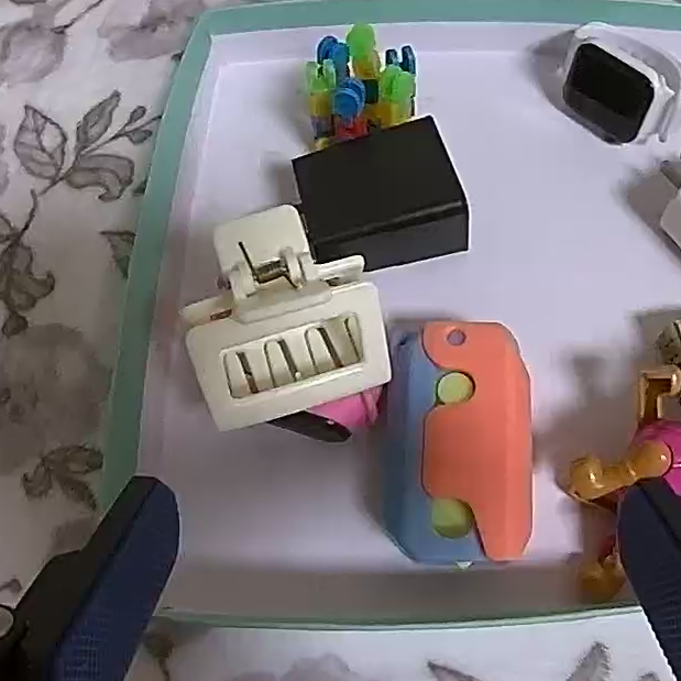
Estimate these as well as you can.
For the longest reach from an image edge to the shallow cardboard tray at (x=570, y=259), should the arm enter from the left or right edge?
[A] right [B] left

B

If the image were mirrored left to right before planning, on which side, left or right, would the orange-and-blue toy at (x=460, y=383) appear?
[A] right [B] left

B

